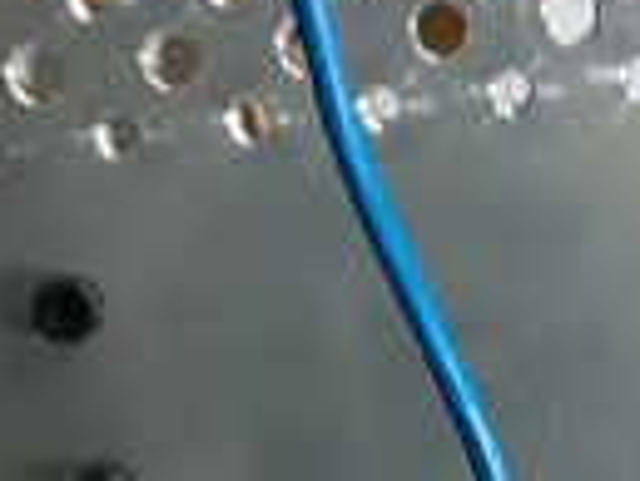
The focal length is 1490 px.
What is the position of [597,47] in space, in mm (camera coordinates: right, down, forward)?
(42, -29, 225)

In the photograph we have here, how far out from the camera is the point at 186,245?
23.6 cm

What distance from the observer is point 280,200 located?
0.234 metres

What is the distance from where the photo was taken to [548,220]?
23.0 centimetres

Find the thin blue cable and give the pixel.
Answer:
(374, 185)

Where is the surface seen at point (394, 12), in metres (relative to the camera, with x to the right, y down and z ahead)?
(0.011, -0.034, 0.227)

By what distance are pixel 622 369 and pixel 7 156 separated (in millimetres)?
99

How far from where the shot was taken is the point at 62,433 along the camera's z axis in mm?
243

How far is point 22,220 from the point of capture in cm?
23.8

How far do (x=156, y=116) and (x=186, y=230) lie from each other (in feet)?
0.058

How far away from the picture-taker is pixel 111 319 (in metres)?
0.239

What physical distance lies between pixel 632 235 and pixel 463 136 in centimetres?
3.0

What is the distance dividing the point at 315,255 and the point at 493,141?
3.3cm

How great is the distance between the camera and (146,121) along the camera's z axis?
0.234m

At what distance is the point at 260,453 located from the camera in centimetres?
24.0
